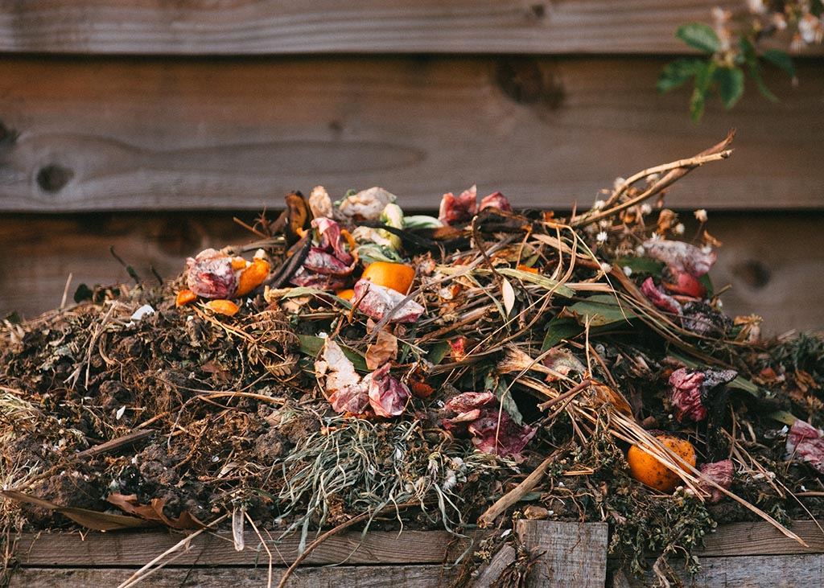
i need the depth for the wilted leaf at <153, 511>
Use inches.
38.1 inches
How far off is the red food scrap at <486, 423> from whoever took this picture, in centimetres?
105.7 centimetres
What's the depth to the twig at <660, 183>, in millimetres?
1208 millimetres
